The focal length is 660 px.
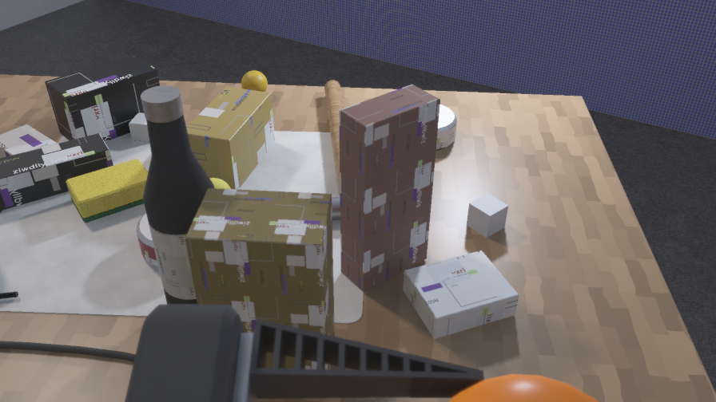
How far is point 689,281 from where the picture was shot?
2025mm

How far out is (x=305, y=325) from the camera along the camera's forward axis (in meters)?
0.514

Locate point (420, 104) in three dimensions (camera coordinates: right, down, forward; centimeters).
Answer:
(5.6, -8.5, 58.2)

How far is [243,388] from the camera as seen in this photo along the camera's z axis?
24.3cm

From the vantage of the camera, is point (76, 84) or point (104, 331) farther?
point (76, 84)

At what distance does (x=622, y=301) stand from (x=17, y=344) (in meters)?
0.577

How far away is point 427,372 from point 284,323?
280mm

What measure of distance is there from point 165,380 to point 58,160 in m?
0.636

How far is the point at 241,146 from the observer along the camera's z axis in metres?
0.794

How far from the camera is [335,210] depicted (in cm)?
74.2

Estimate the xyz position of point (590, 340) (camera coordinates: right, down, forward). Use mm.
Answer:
(218, 130, 613)

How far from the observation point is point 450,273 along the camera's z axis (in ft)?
2.116

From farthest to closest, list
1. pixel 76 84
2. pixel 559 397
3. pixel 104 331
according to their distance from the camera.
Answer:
1. pixel 76 84
2. pixel 104 331
3. pixel 559 397

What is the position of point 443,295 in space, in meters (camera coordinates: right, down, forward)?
(0.080, 0.089, 0.620)

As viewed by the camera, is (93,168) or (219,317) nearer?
(219,317)

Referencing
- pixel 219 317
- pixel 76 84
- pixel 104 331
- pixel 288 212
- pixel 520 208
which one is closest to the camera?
pixel 219 317

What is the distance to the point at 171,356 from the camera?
0.231 meters

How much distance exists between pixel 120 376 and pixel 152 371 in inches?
15.21

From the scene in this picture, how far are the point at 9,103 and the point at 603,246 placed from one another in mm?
865

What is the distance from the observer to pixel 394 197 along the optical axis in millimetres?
619

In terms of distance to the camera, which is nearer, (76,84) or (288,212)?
(288,212)

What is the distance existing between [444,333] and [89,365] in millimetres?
323

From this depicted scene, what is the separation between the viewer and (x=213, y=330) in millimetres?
238
